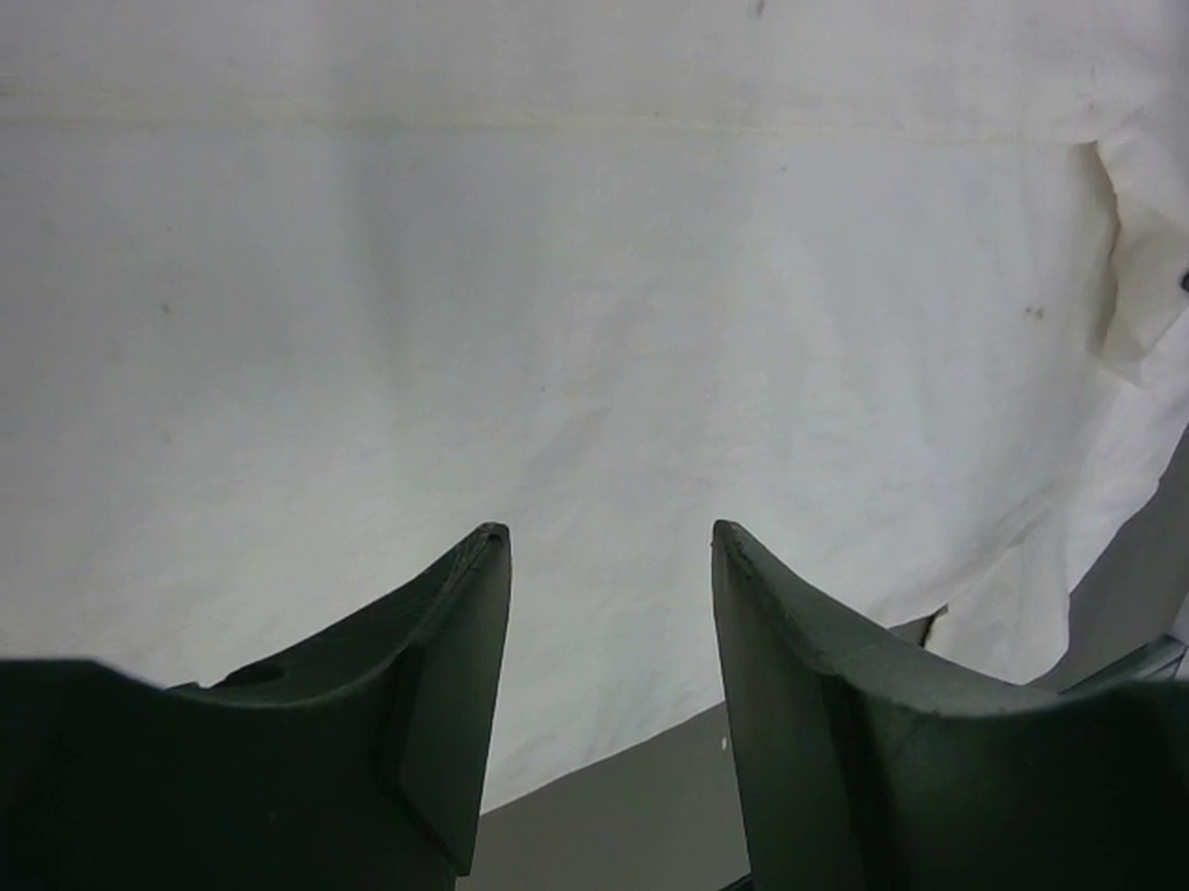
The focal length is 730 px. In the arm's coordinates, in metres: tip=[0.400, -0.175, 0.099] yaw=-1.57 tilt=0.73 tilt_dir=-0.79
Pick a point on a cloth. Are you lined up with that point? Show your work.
Cloth: at (374, 277)
Going straight down, the gripper lands at: (468, 428)
Offset right in the image ≈ -0.022 m
Offset up in the image ≈ 0.046 m
Image right, in the arm's axes = (cos(yaw), sin(yaw)) = (cos(-1.57), sin(-1.57)) = (0.001, -1.000)
Image up, in the arm's axes = (-sin(yaw), cos(yaw)) = (1.000, 0.001)
Move = offset right * image right + offset up * image up = -0.022 * (0.001, -1.000) + 0.046 * (1.000, 0.001) = (0.046, 0.022) m
Goal = tip + move = (0.400, -0.175) + (0.046, 0.022) = (0.446, -0.153) m
Distance to move = sqrt(0.046^2 + 0.022^2) = 0.051 m
Lined up (within 0.02 m)? 0.051 >= 0.02, so no
